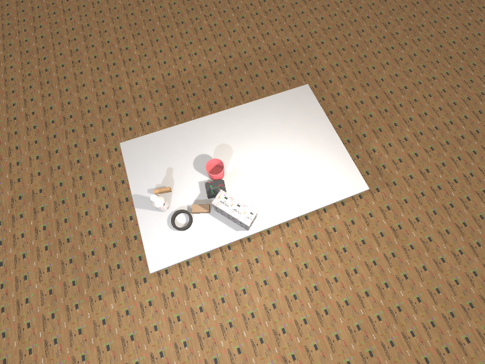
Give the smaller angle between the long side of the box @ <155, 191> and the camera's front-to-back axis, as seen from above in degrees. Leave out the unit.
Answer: 79
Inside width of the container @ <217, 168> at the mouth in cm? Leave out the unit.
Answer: 8.6
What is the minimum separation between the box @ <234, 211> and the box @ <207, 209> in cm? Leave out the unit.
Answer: 2.1
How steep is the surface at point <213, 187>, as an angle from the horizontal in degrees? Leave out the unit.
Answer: 0
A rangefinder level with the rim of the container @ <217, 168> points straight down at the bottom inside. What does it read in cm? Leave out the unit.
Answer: 8.7
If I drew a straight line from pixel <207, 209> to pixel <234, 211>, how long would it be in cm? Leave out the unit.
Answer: 17.3
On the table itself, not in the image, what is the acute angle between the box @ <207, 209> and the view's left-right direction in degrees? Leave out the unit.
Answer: 3
